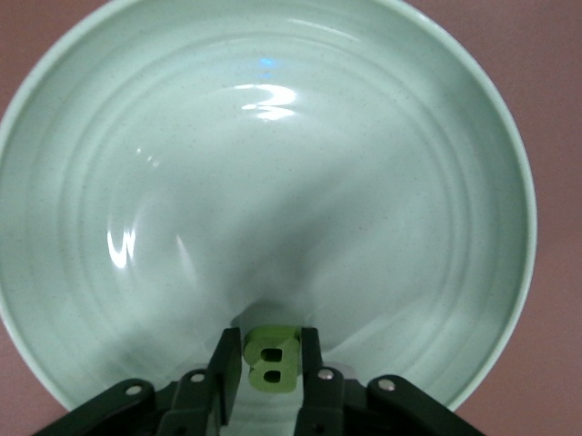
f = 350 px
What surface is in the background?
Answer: A plain reddish-brown surface
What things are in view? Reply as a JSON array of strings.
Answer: ["pale green plate", "small green piece with two holes", "black gripper"]
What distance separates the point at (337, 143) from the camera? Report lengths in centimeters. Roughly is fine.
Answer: Along the camera's viewing axis, the point at (337, 143) is 14 centimetres out.
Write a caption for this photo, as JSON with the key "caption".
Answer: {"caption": "A black gripper holding a small green piece with two holes over a pale green plate"}
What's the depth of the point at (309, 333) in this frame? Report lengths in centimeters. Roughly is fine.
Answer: Along the camera's viewing axis, the point at (309, 333) is 15 centimetres out.
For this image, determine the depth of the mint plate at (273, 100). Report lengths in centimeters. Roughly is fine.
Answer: The mint plate at (273, 100) sits 13 centimetres from the camera.
